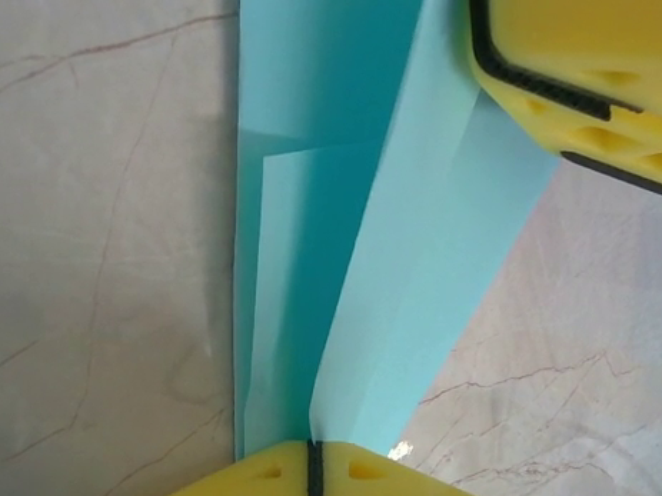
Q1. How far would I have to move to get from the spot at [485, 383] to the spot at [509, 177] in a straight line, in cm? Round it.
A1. 5 centimeters

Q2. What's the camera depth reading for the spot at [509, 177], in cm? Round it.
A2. 12 centimeters

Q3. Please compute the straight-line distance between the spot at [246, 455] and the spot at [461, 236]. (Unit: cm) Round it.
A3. 6 centimeters

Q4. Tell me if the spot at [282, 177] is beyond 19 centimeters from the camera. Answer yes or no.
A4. no

